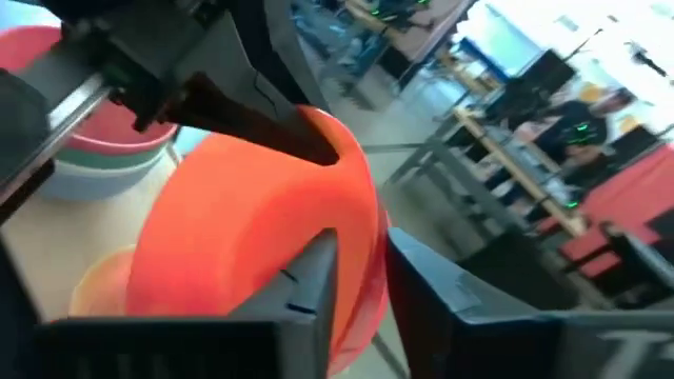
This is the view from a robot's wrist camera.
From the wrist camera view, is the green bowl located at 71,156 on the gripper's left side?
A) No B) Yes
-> B
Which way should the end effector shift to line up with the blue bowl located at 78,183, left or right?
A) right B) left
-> B
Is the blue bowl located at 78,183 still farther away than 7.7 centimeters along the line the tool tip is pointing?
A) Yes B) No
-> A
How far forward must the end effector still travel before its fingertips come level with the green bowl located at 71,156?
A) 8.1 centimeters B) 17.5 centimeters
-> B
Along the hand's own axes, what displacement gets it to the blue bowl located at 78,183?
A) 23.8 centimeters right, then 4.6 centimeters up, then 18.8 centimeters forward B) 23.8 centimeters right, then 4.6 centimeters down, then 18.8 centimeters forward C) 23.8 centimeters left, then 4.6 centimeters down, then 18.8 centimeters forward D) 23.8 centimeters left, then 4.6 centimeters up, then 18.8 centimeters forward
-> C
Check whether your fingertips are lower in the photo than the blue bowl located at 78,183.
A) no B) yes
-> B
